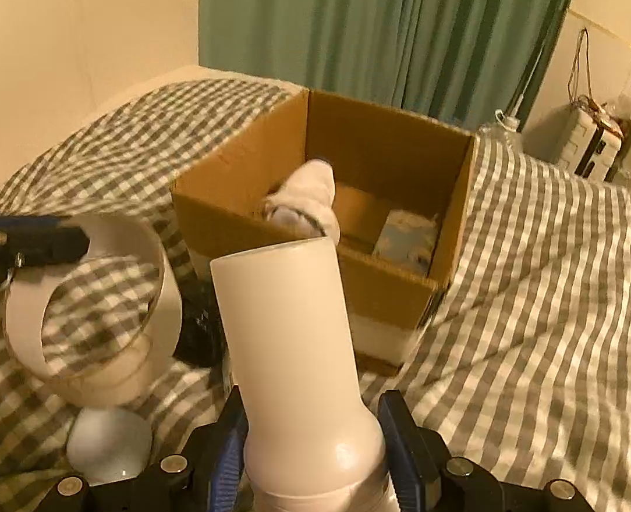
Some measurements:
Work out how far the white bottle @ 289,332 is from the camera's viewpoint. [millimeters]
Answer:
78 millimeters
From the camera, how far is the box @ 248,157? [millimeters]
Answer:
304 millimeters
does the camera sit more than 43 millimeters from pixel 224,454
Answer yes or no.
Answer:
yes
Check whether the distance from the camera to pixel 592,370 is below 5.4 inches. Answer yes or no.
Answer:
no
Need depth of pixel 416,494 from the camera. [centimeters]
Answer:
6.2 centimeters
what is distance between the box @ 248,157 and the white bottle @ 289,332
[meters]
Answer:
0.254 meters
